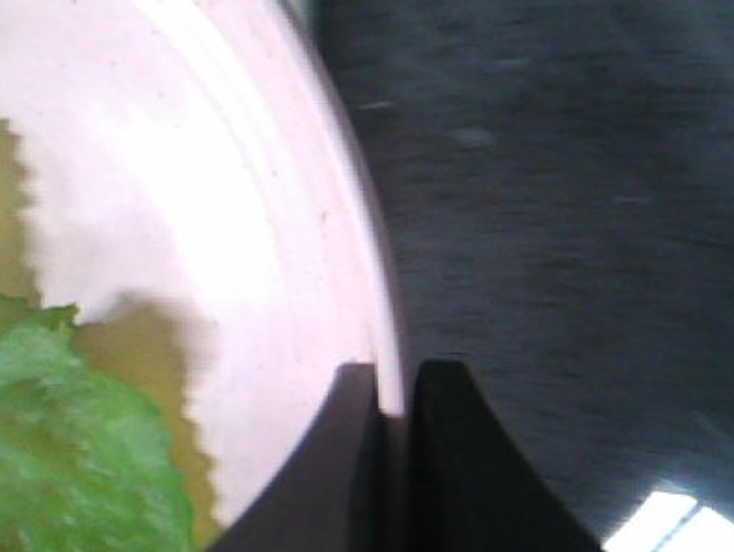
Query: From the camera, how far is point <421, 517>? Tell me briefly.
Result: Looks like 0.106 meters.
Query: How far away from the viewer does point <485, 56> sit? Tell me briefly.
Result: 0.247 meters.
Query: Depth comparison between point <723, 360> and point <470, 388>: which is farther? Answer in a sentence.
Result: My answer is point <723, 360>.
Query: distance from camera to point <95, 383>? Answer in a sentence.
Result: I'd estimate 0.166 meters.
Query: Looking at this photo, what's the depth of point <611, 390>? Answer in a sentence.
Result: It's about 0.222 meters away.
